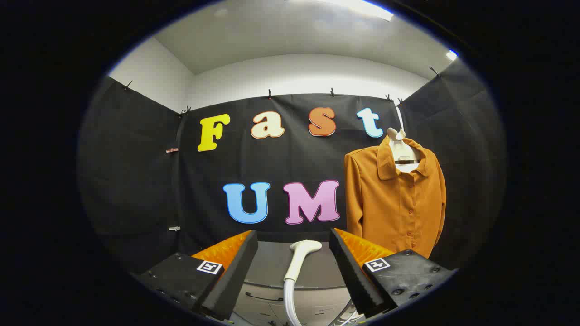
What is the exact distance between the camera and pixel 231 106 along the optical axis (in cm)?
99.9

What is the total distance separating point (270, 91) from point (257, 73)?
14.68 inches

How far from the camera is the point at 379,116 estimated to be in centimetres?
101.7

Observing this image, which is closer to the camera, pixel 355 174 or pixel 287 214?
pixel 355 174

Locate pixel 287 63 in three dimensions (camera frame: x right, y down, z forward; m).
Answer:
(-0.051, -1.209, 1.118)

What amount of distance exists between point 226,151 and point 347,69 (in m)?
1.459

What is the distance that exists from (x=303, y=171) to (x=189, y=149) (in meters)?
0.886

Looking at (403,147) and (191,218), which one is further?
(191,218)

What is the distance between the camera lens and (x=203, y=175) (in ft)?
2.997

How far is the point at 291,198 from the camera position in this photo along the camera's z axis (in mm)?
901

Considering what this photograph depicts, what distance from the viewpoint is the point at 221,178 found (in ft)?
3.011

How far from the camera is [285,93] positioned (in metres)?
1.040

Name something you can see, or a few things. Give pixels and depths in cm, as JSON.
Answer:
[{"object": "grey tabletop", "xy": [268, 267], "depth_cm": 36.0}, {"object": "rust-orange buttoned shirt", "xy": [395, 198], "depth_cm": 37.6}]

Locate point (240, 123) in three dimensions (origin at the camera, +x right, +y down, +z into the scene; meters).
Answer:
(-0.379, -0.377, 0.976)

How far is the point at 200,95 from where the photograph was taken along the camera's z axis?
1.083 m

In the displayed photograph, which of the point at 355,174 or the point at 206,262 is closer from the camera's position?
the point at 206,262

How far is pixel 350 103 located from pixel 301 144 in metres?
0.589

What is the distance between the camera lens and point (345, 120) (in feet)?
3.259
